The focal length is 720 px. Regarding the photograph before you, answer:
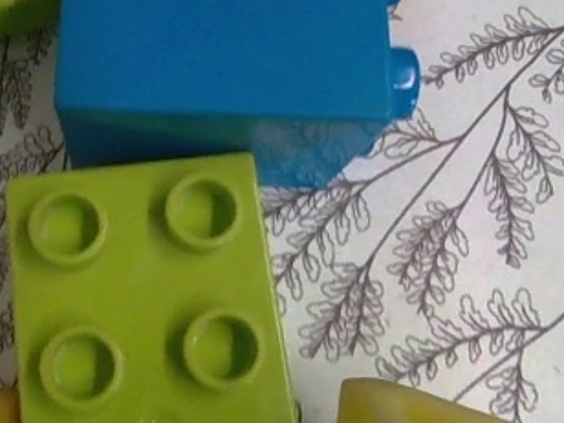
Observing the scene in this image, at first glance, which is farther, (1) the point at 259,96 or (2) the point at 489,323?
(2) the point at 489,323

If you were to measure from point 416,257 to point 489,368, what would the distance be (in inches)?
0.73

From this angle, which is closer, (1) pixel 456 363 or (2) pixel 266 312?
(2) pixel 266 312

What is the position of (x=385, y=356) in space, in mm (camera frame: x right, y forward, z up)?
(14, 107, -21)

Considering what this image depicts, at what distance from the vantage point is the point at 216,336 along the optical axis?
8.4 cm

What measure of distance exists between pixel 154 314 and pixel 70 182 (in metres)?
0.019

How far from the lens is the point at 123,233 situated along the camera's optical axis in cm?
8.4

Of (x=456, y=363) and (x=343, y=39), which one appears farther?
(x=456, y=363)

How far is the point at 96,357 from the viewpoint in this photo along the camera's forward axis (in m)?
0.080

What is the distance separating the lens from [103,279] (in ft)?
0.271

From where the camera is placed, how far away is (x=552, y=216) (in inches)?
4.62

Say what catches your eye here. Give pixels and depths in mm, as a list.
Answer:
- blue lego [222, 22]: 81 mm
- lime green lego [154, 416]: 81 mm

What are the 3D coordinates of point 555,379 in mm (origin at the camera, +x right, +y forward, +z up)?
(39, 112, -24)

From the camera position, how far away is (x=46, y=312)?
8.0 cm

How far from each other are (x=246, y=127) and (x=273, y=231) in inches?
1.10

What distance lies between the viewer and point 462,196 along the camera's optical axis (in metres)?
0.115

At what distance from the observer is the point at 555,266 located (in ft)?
0.379

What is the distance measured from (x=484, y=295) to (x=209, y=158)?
0.050m
